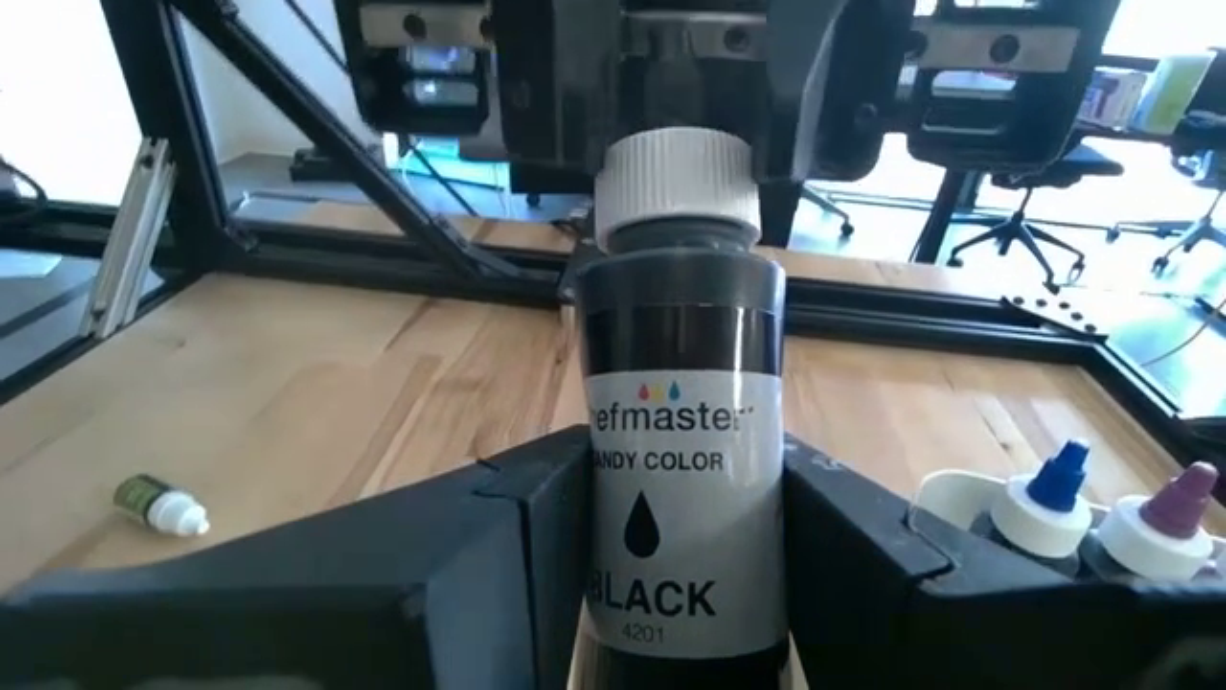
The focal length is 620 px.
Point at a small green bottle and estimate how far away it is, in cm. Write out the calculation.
Pixel: (158, 503)
Edges: (152, 530), (172, 487)
Apparent span = √((172 - 152)² + (530 - 487)²) = 47 px
True span ≈ 2.1 cm
Depth = focal length × true span / apparent span = 620 × 2.1 / 47 = 27.7 cm
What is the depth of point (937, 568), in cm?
5.9
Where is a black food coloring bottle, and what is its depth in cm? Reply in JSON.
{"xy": [681, 422], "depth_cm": 8.5}
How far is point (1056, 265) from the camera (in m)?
2.92
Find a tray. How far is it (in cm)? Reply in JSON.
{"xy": [956, 499], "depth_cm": 25.2}
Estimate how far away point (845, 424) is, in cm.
40.8
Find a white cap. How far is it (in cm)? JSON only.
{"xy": [671, 183], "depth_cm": 9.1}
